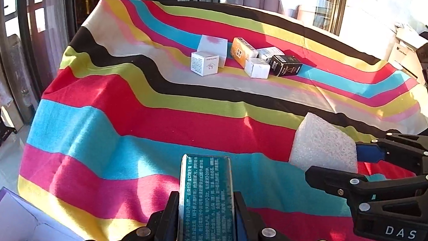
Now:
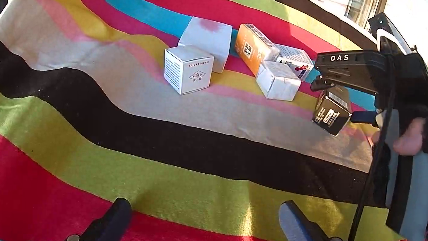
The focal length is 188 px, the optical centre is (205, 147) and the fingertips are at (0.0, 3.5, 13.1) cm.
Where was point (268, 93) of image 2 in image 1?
[251, 74]
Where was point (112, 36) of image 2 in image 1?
[155, 45]
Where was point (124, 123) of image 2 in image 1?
[173, 86]
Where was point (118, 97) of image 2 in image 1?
[166, 75]
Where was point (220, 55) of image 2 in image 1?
[221, 56]
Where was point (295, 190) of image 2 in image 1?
[270, 108]
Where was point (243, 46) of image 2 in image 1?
[236, 51]
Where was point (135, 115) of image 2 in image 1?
[178, 83]
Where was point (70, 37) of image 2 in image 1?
[131, 42]
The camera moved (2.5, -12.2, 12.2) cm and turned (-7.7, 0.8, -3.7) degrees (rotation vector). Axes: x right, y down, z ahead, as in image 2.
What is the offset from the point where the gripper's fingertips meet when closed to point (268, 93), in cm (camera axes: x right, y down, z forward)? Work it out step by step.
In image 1: (251, 74)
Lens distortion: too large to triangulate
Estimated depth ≈ 20.7 cm
Right of the camera ≈ 7.4 cm
Down from the camera ≈ -6.4 cm
From the fingertips = (right, down, depth) - fingertips = (7.4, -6.4, 20.7) - (0.0, 3.5, 13.1) = (7.4, -9.9, 7.6) cm
Between the fingers? no
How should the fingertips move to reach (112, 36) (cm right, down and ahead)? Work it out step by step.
In image 1: (155, 45)
Lens distortion: too large to triangulate
Estimated depth ≈ 19.7 cm
Right of the camera ≈ -12.4 cm
Down from the camera ≈ -14.8 cm
From the fingertips = (right, down, depth) - fingertips = (-12.4, -14.8, 19.7) - (0.0, 3.5, 13.1) = (-12.4, -18.3, 6.6) cm
Between the fingers? no
